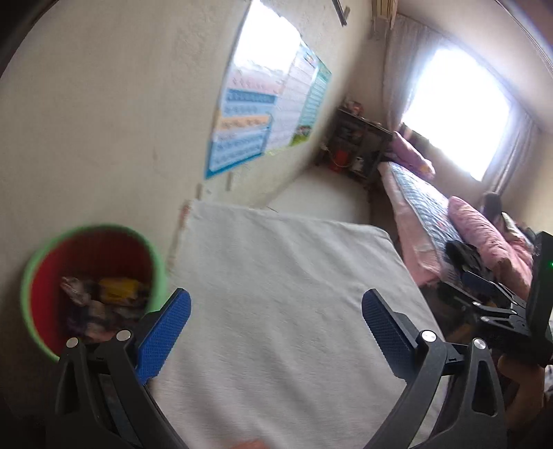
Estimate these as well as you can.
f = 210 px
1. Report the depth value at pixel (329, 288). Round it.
roughly 0.36 m
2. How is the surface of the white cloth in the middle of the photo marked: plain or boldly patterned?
The white cloth looks plain, with no bold pattern.
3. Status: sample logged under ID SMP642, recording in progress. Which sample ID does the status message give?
The status message gives the sample ID SMP642.
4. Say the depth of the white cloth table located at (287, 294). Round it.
roughly 0.33 m
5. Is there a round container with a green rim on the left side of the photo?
Yes, there is.
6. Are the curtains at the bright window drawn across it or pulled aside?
Pulled aside
